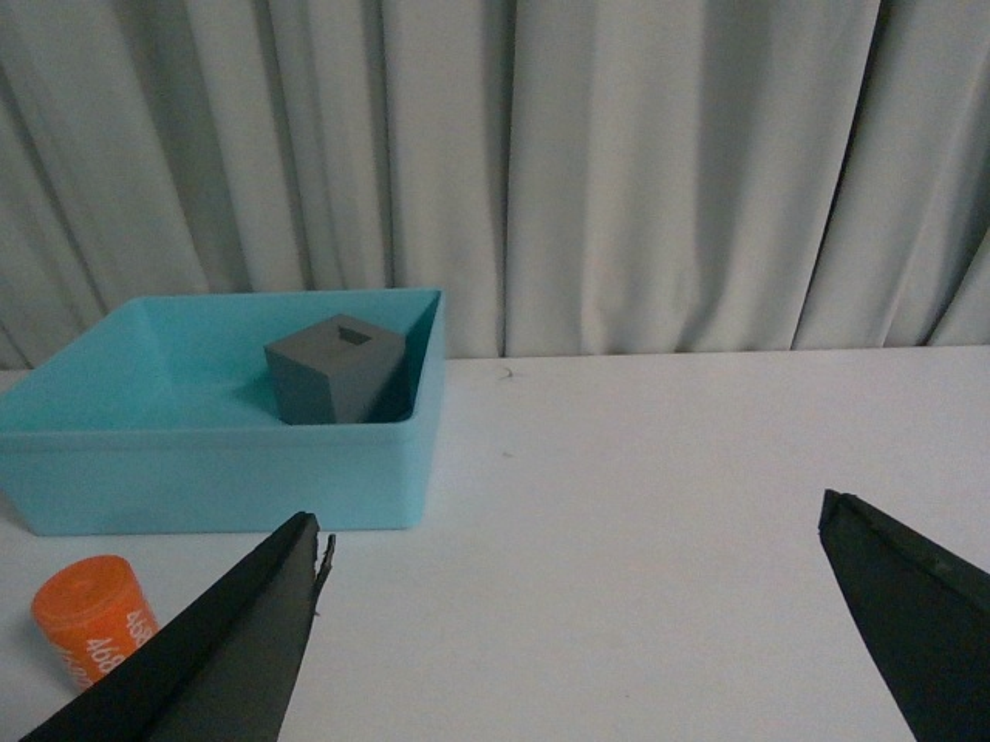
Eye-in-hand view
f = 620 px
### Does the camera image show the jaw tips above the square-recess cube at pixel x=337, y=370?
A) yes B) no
B

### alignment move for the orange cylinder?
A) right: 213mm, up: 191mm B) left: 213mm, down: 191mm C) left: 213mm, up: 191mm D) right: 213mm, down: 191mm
B

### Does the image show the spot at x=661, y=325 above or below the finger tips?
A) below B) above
B

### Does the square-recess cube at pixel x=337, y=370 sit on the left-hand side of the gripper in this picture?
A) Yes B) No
A

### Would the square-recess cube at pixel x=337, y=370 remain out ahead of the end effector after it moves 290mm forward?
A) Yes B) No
A

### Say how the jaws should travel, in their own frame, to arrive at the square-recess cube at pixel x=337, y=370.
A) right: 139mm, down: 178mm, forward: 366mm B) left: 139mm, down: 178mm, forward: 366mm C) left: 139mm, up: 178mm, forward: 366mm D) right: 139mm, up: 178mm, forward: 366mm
B

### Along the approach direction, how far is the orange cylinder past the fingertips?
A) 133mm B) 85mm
A

